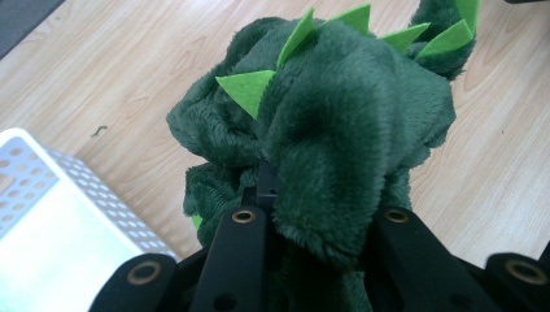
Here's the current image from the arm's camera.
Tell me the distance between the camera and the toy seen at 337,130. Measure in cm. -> 6.6 cm
